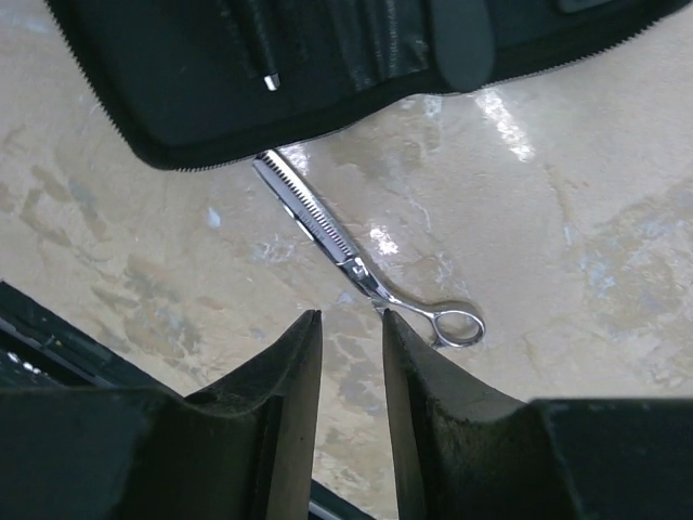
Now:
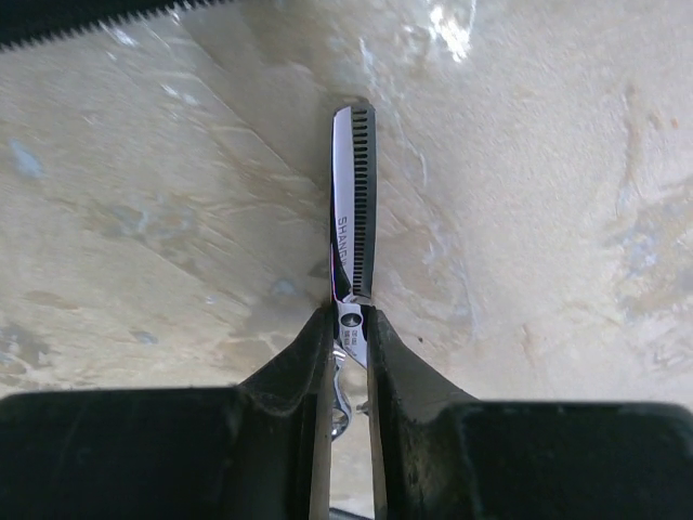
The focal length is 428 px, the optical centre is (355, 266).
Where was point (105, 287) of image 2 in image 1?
[240, 295]
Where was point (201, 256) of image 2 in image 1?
[297, 274]
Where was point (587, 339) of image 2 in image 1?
[582, 353]
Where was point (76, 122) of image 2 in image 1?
[241, 197]
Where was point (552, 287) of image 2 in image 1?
[537, 303]
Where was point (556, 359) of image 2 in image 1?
[559, 371]
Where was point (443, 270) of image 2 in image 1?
[451, 287]
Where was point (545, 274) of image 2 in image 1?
[527, 292]
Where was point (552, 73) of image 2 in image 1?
[494, 159]
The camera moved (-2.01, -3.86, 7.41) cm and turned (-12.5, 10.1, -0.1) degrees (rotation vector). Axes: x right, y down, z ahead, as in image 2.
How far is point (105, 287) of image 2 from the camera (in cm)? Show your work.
Same point in image 1: (240, 295)
Lens distortion: small
With the camera's turn undone = (240, 295) rotated by (12.5, -10.1, 0.1) degrees = (152, 199)
Disparity in y = 199 - 287 = -88 px
Pixels from centre = 199 - 266 = -67 px
Depth = (focal length * move down - pixels from centre * move ahead) / disparity = (428 * (-3.86) - (-67) * 7.41) / (-88) = (-1652.08 - (-496.47)) / (-88) = -1155.61 / (-88) = 13.1 cm
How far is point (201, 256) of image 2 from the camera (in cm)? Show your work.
Same point in image 1: (297, 274)
Lens distortion: small
With the camera's turn undone = (297, 274) rotated by (12.5, -10.1, 0.1) degrees = (215, 177)
Disparity in y = 177 - 256 = -79 px
Pixels from centre = 177 - 266 = -89 px
Depth = (focal length * move down - pixels from centre * move ahead) / disparity = (428 * (-3.86) - (-89) * 7.41) / (-79) = (-1652.08 - (-659.49)) / (-79) = -992.59 / (-79) = 12.6 cm
